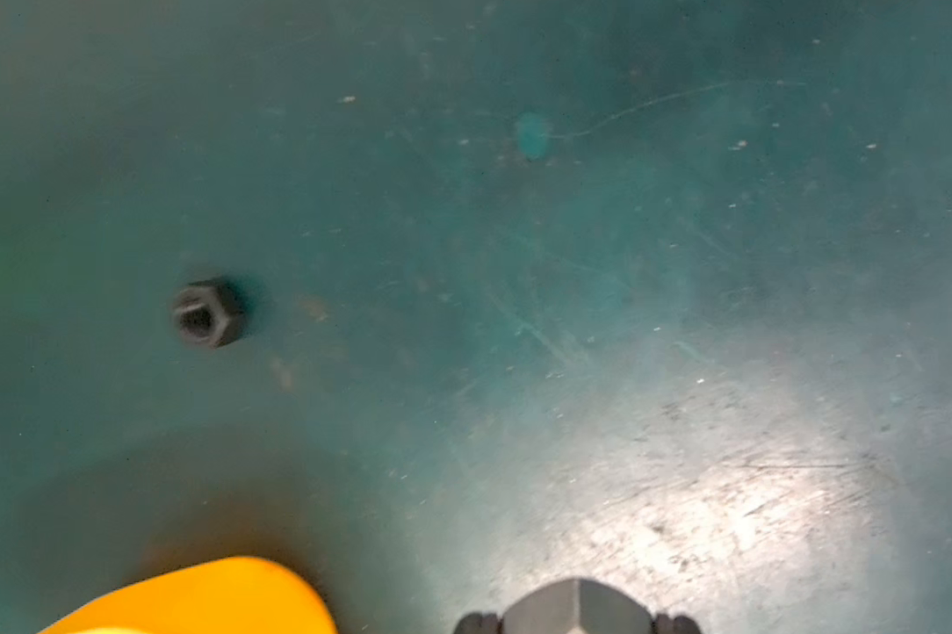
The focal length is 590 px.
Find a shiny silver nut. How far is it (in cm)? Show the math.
Location: (577, 616)
Endpoints: (501, 624), (652, 624)
Span in the image = 652 - 501 = 151 px
Real span: about 2.2 cm
Distance from the camera = focal length * real span / span in the image = 590 * 2.2 / 151 = 8.6 cm
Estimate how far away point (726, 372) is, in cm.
21.6
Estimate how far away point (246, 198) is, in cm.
23.7
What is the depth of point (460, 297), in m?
0.229
